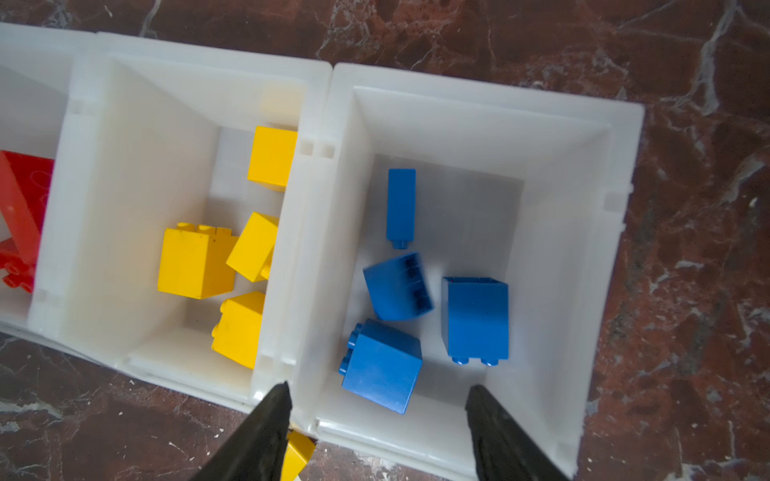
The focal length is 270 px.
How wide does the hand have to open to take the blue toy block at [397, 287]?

3.3 centimeters wide.

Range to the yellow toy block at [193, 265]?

Looks like 17.1 centimeters.

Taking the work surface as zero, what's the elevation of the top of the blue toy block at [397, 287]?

Its top is 3.3 centimeters up.

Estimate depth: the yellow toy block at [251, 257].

It's about 14.9 centimeters away.

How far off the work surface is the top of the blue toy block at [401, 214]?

It reaches 3.5 centimeters.

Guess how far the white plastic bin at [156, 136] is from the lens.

15.9 centimeters, roughly.

